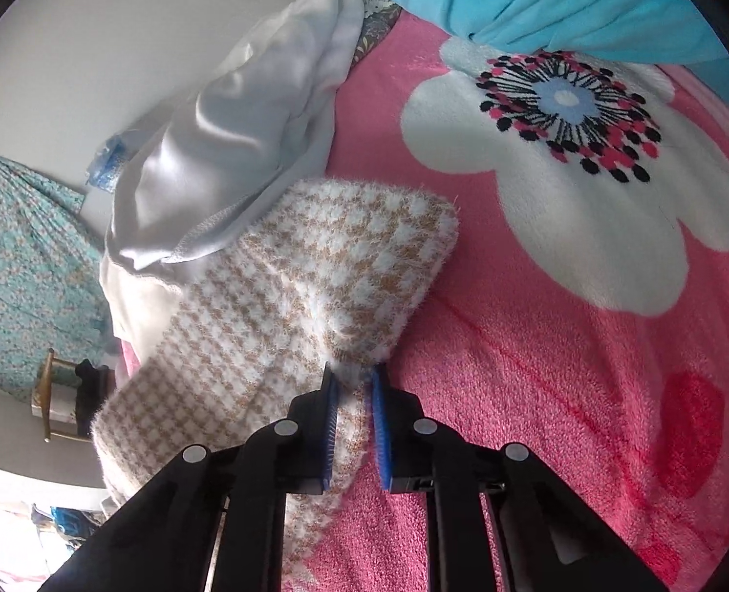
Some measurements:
<question>Which object, the white garment at pixel (x=239, y=141) or the pink flower blanket at pixel (x=576, y=366), has more distance to the camera? Tell me briefly.</question>
<answer>the white garment</answer>
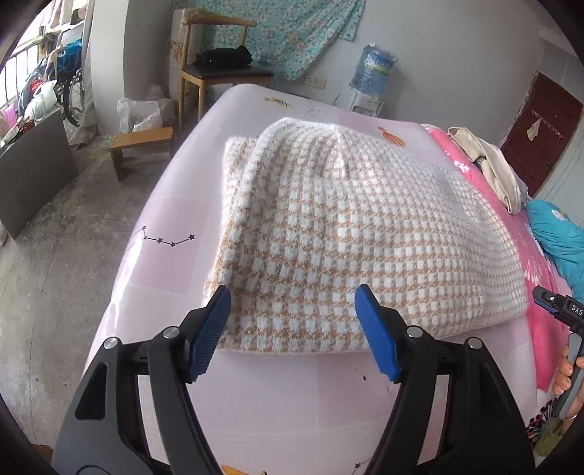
<question>Which object, the spot at pixel (x=252, y=202) or the wooden chair at pixel (x=215, y=73), has more distance to the camera? Tell me briefly.</question>
<answer>the wooden chair at pixel (x=215, y=73)</answer>
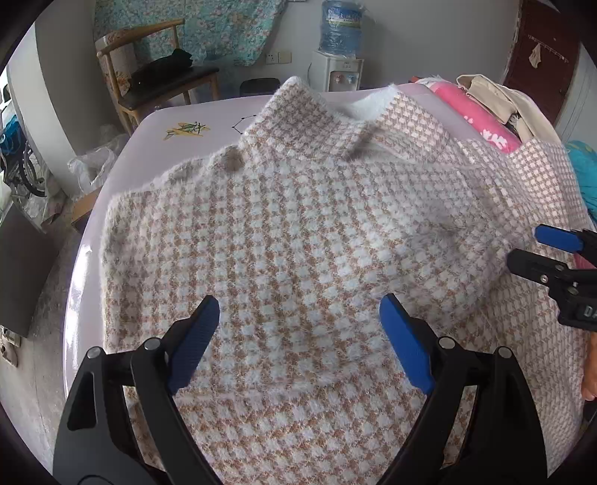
<question>Which object, the pink desk at pixel (x=156, y=149) or the spot at pixel (x=250, y=430), has more distance to the camera? Tell me briefly.</question>
<answer>the pink desk at pixel (x=156, y=149)</answer>
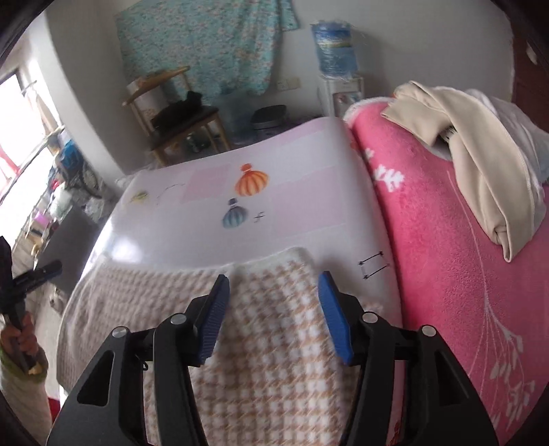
<question>Which object, the pink blanket at pixel (x=446, y=274) or the spot at pixel (x=357, y=350), has more distance to the camera? Tell me briefly.</question>
<answer>the pink blanket at pixel (x=446, y=274)</answer>
